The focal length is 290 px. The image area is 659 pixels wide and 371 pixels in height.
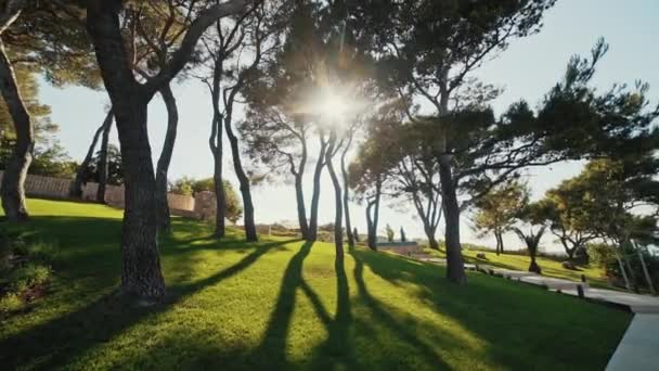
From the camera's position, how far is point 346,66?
10500 millimetres

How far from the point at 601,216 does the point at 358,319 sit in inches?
796

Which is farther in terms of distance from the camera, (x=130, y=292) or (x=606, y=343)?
(x=606, y=343)

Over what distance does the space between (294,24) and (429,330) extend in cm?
978

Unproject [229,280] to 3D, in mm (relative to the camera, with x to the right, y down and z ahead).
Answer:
(-2258, 2136, 6570)

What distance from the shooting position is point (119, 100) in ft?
15.8

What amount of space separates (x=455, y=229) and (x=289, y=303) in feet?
22.2

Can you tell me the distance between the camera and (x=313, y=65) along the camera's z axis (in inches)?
433

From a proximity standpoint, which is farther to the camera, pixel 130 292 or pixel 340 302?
pixel 340 302

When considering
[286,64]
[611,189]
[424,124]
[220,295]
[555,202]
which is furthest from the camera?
[555,202]

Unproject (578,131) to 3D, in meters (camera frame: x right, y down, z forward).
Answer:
(6.46, -1.39, 7.57)

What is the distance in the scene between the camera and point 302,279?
297 inches

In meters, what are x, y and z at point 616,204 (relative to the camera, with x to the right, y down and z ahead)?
(17.31, 1.15, 17.61)

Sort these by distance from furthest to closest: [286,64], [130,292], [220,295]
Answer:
[286,64] > [220,295] > [130,292]

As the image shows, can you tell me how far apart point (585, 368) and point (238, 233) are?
43.2 feet

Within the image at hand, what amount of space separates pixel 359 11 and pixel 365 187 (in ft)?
50.1

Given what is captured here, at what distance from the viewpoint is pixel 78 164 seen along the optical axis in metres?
32.7

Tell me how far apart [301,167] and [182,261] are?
11952 millimetres

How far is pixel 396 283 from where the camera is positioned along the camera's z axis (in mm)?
8539

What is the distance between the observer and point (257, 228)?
2509 centimetres

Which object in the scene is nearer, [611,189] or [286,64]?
[286,64]

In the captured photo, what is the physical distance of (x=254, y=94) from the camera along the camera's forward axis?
14.6 m

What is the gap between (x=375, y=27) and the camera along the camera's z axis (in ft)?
30.5
